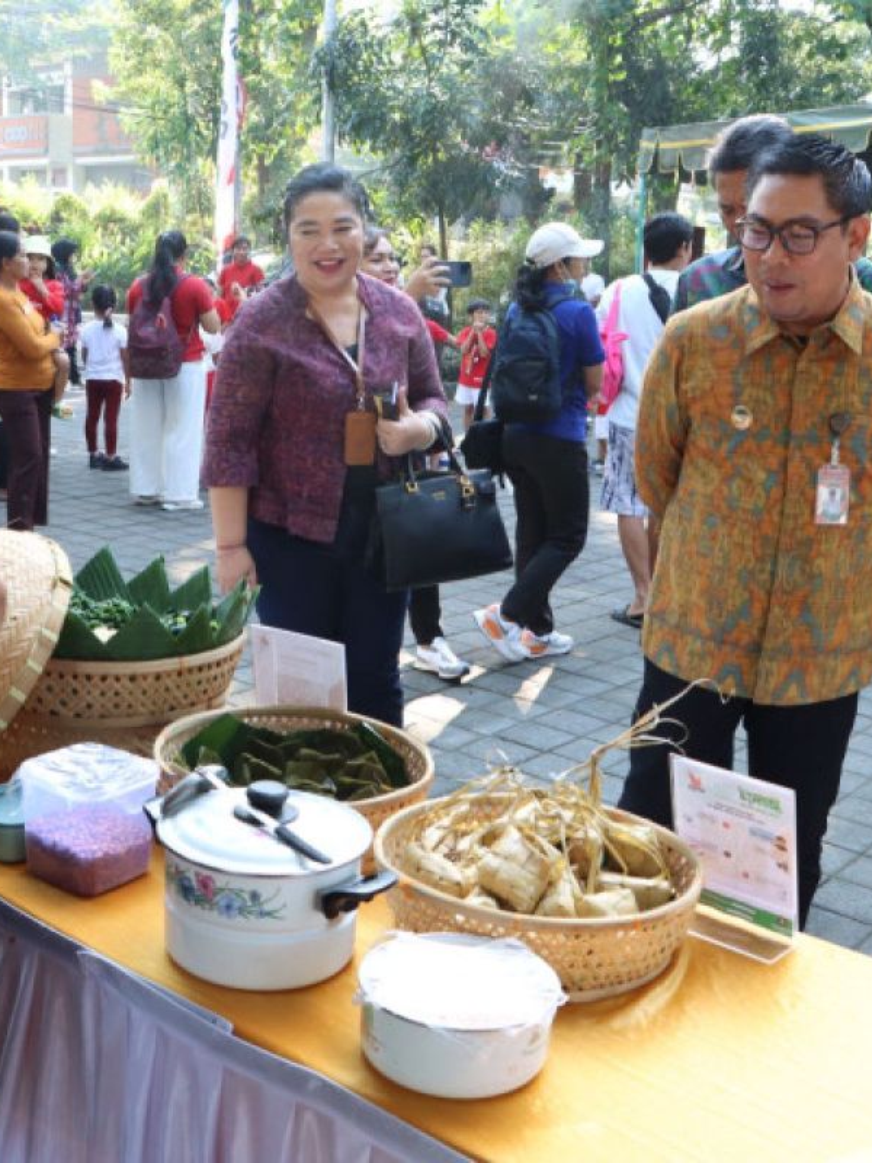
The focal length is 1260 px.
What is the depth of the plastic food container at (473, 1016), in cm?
126.7
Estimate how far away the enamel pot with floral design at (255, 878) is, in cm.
141.9
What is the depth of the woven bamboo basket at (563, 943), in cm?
143.0
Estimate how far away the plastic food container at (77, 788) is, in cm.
179.1
